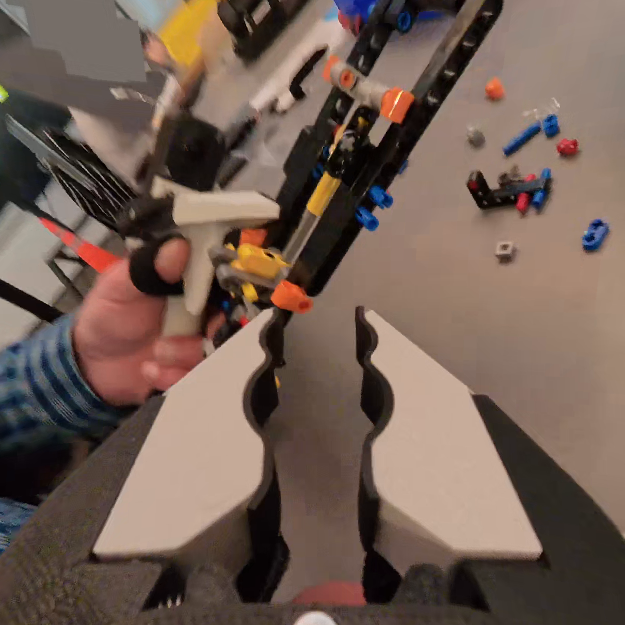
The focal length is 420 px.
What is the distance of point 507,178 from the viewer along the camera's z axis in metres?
0.249

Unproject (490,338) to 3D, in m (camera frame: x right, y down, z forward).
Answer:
(0.090, 0.014, 0.205)

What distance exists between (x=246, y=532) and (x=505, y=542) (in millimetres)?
41

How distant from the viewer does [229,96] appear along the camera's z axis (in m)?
1.079

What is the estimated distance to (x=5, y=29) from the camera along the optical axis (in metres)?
2.931

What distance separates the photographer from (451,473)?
72 mm

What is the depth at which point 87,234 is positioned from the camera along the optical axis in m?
4.908

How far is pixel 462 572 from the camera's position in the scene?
0.058 metres

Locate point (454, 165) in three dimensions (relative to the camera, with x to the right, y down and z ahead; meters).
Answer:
(0.102, -0.101, 0.304)

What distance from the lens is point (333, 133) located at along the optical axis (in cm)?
17.0

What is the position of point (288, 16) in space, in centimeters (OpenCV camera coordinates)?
(-5.1, -67.3, 103.4)

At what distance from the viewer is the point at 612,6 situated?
0.287 meters

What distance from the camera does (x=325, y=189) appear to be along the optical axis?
0.166m
